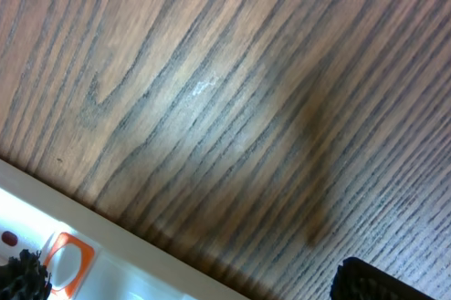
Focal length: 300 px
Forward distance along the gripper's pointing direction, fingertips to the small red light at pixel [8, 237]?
1.7 cm

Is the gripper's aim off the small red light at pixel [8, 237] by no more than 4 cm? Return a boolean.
False

